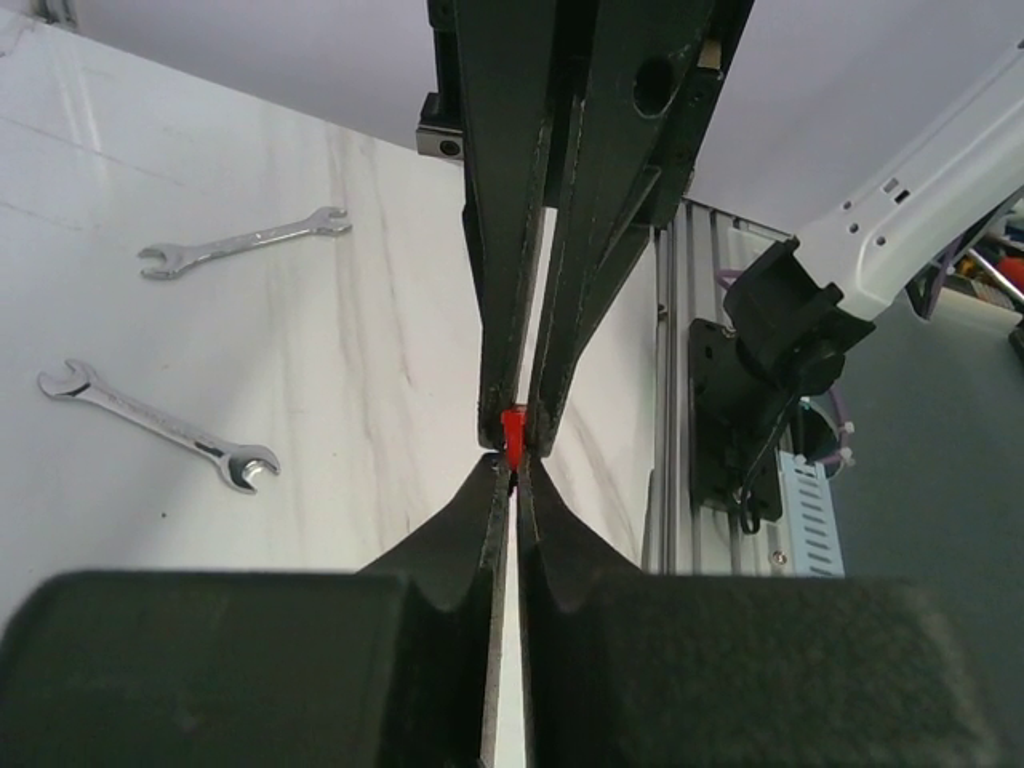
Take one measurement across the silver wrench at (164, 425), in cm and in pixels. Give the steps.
Real size ~ 13.5 cm
Opposite edges: (68, 378), (257, 471)
Apparent size = sqrt((257 - 68)**2 + (471 - 378)**2) = 211 px
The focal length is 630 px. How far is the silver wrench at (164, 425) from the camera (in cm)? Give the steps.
Depth = focal length * real size / apparent size = 630 * 13.5 / 211 = 40.3 cm
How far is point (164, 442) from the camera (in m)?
0.381
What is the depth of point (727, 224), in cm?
72.0
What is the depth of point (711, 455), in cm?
47.6
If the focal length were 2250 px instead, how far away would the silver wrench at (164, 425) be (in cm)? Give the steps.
Depth = focal length * real size / apparent size = 2250 * 13.5 / 211 = 144.0 cm
